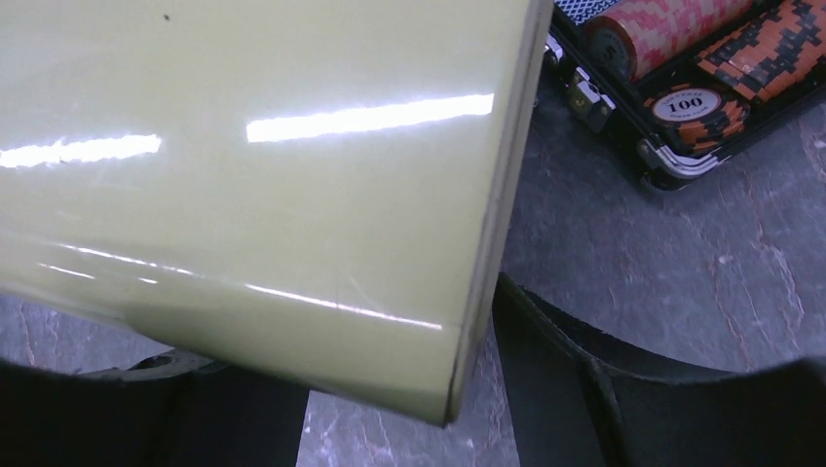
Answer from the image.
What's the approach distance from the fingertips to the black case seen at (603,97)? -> Approx. 9.3cm.
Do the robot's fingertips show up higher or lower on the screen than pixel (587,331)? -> Higher.
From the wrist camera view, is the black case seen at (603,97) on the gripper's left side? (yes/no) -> No.
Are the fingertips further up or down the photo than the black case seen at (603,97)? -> Down.
